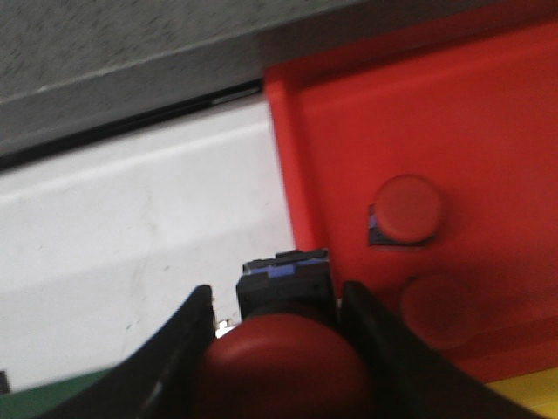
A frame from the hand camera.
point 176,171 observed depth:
0.34 m
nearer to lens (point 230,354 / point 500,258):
point 230,354
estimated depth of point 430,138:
0.32 m
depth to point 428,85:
0.33 m
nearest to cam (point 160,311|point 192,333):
point 192,333
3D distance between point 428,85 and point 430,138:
0.04 m
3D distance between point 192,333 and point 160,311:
0.24 m
